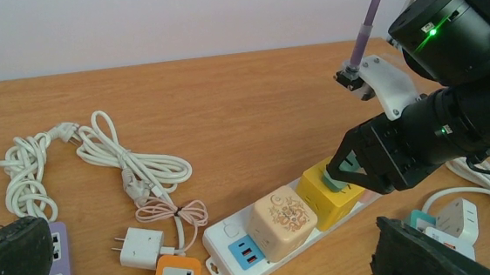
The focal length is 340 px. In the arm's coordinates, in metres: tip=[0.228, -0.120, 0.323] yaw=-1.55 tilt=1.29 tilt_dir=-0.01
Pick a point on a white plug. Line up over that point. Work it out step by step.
White plug: pixel (456, 219)
Spot straight below the gripper: below the image
Offset right in the image ≈ 0.323 m
Offset up in the image ≈ 0.175 m
Image right, in the arm's axes = (cos(yaw), sin(yaw)) = (cos(-1.55), sin(-1.55)) = (0.021, -1.000)
Image up, in the arm's axes = (-sin(yaw), cos(yaw)) = (1.000, 0.021)
Move = offset right · image right + offset up · image up = 0.323 · (0.021, -1.000) + 0.175 · (1.000, 0.021) = (0.182, -0.319) m
New position = tip + move = (0.228, -0.120) + (0.182, -0.319) = (0.410, -0.439) m
Length of the move = √(0.182² + (-0.319)²) = 0.367 m
Lined up before the move (within 0.02 m)? 0.367 ≥ 0.02, so no
